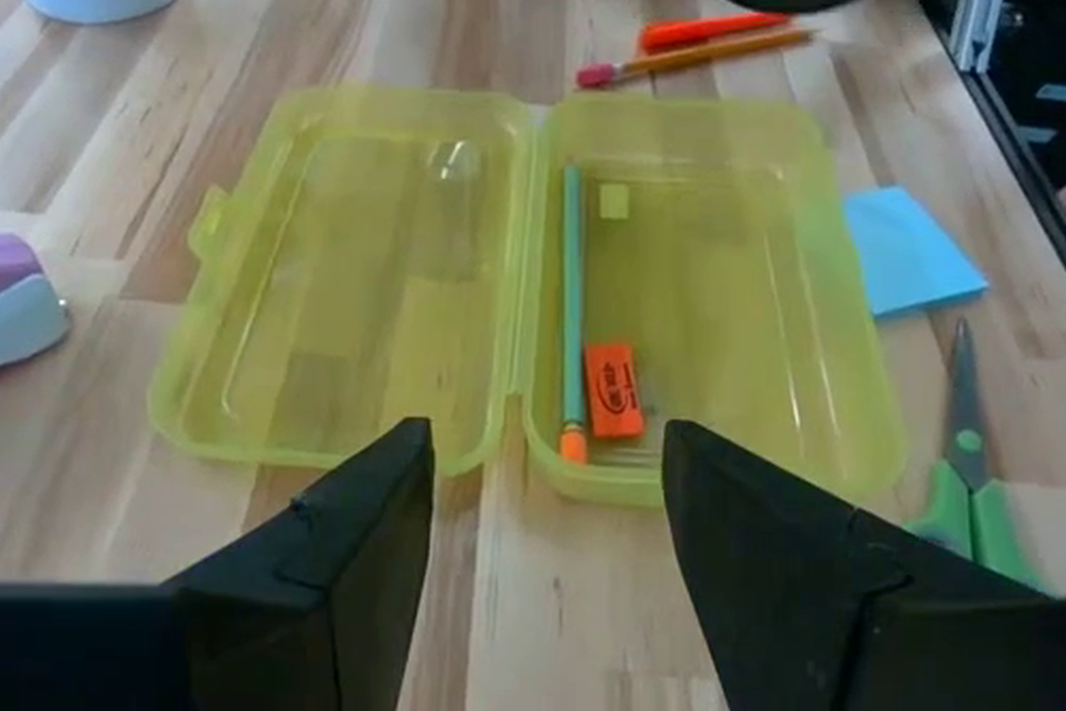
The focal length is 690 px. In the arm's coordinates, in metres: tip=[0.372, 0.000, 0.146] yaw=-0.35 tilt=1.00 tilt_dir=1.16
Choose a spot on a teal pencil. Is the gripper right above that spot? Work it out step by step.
Teal pencil: at (571, 284)
Where the gripper would land: (490, 667)
Gap right in the picture ≈ 0.036 m
Gap up in the picture ≈ 0.166 m
Picture right, in the arm's axes = (cos(yaw), sin(yaw)) = (cos(-0.35), sin(-0.35)) = (0.939, -0.343)
Picture up, in the arm's axes = (-sin(yaw), cos(yaw)) = (0.343, 0.939)
Move = gap right · picture right + gap up · picture up = 0.036 · (0.939, -0.343) + 0.166 · (0.343, 0.939) = (0.091, 0.144) m
Goal = tip + move = (0.372, 0.000) + (0.091, 0.144) = (0.463, 0.144) m
Length of the move = √(0.091² + 0.144²) = 0.170 m
Lined up (within 0.02 m)? 0.170 ≥ 0.02, so no
